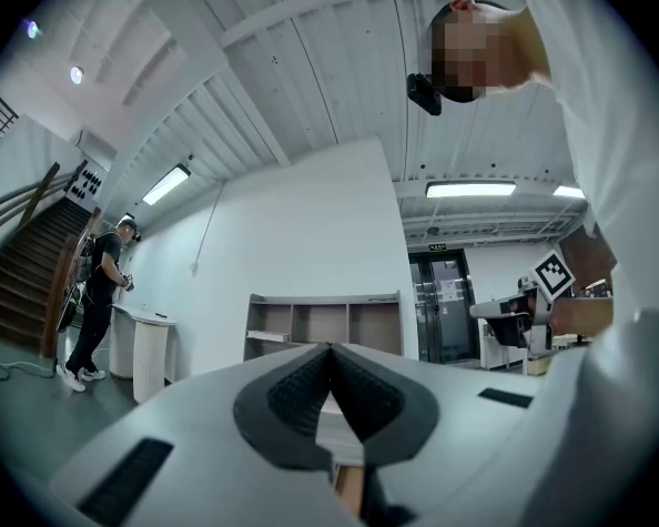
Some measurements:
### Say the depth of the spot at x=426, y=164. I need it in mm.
~1726 millimeters.

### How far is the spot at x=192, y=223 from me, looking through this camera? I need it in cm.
~188.2 centimeters.

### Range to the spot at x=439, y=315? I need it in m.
~3.032 meters.

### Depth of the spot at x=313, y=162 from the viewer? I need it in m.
~1.544 meters.

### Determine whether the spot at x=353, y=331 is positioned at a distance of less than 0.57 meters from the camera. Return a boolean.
False

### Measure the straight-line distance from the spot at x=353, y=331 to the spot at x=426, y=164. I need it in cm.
~210.0 centimeters.

